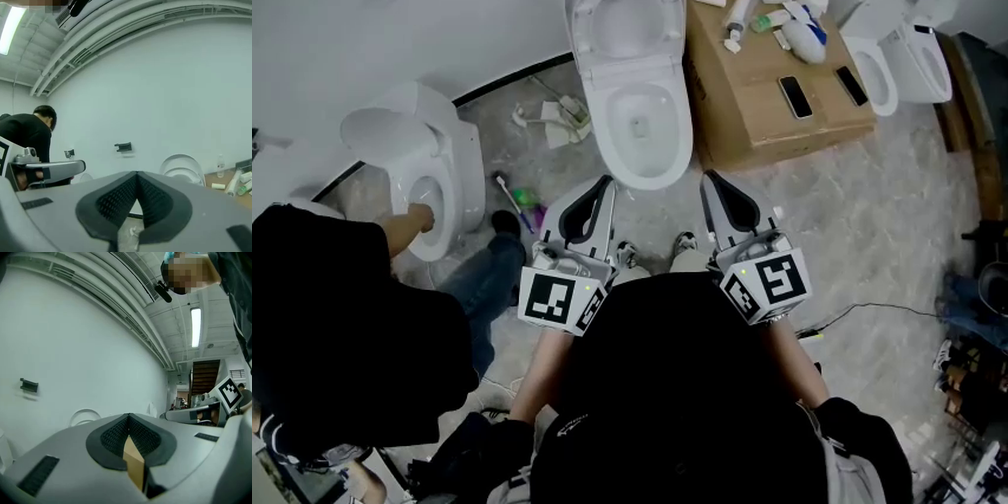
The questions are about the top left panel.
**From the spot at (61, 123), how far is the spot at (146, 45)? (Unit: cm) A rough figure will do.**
Around 211 cm, point to point.

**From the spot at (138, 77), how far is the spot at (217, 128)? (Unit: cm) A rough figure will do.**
Around 105 cm, point to point.

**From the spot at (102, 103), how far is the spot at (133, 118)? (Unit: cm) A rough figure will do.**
Around 52 cm, point to point.

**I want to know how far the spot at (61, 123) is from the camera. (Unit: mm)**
About 1868 mm.

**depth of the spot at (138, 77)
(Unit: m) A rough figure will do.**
1.09 m from the camera.

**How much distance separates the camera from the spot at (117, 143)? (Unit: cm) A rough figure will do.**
Maybe 120 cm.

